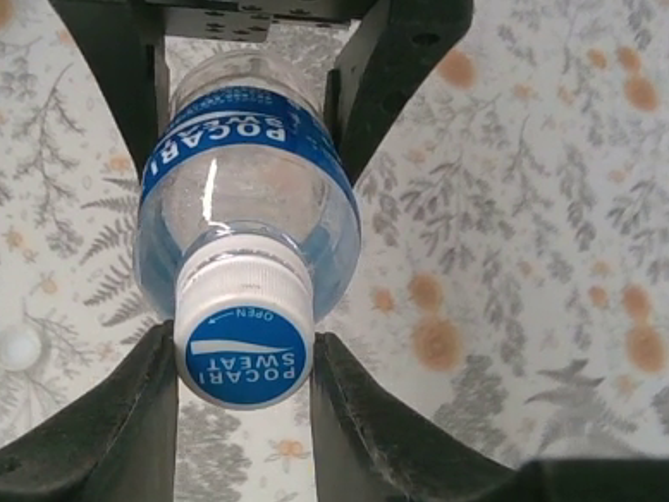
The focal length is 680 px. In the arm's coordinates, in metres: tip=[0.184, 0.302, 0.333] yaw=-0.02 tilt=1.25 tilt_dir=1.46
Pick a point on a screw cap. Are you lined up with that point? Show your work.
Screw cap: at (243, 336)
Spot straight below the gripper: (248, 345)
Offset right in the image: about -0.005 m
Offset up in the image: about -0.002 m
Image right, in the arm's axes = (cos(yaw), sin(yaw)) = (cos(-0.02), sin(-0.02)) = (1.000, -0.020)
Image up, in the arm's axes = (-sin(yaw), cos(yaw)) = (0.020, 1.000)
Move = offset right * image right + offset up * image up = -0.005 * (1.000, -0.020) + (-0.002) * (0.020, 1.000) = (-0.005, -0.002) m
Target = tip + move = (0.184, 0.302) + (-0.005, -0.002) = (0.179, 0.300) m
Distance to move = sqrt((-0.005)^2 + (-0.002)^2) = 0.005 m
Lined up (within 0.02 m)? 0.005 < 0.02, so yes
